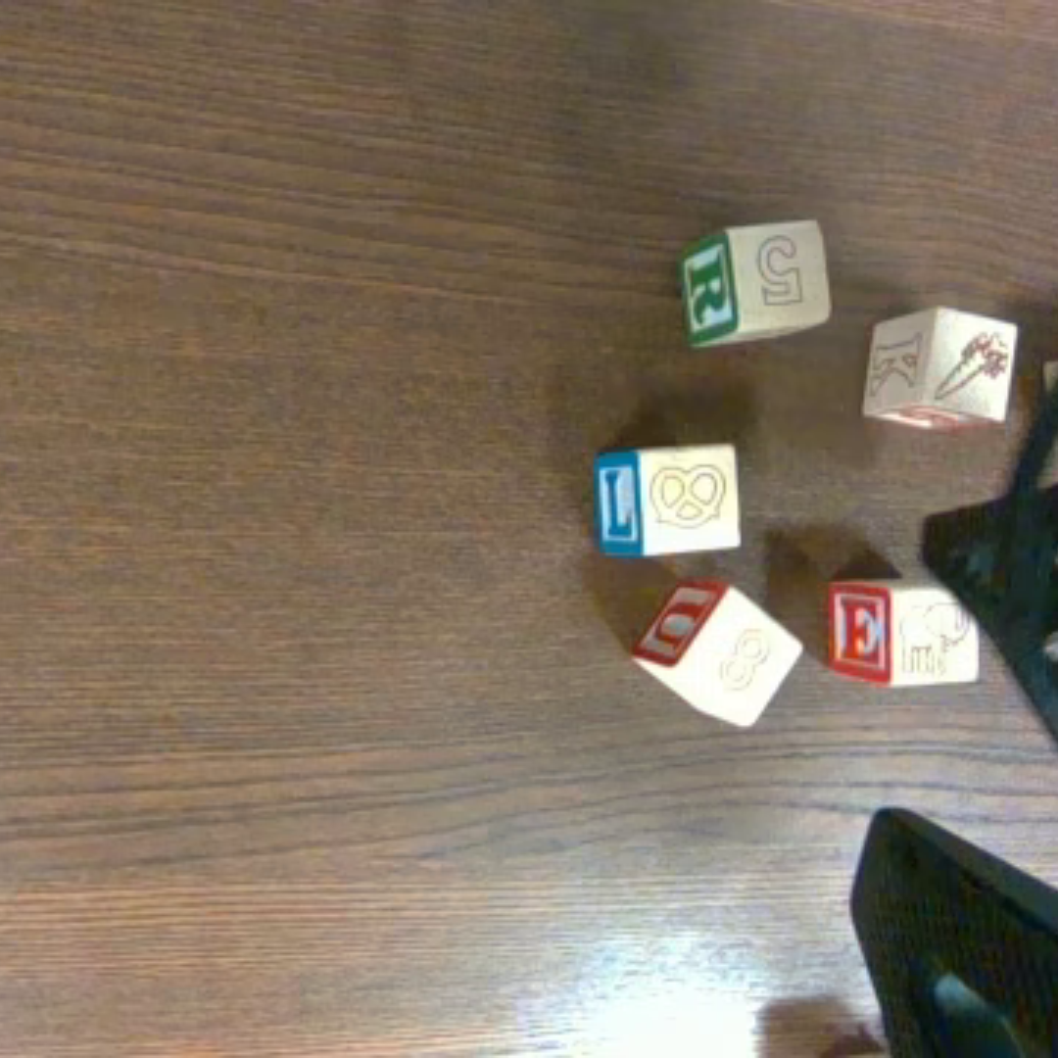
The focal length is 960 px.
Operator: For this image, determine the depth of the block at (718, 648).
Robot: about 27.4 centimetres
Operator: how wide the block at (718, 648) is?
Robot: about 3.9 centimetres
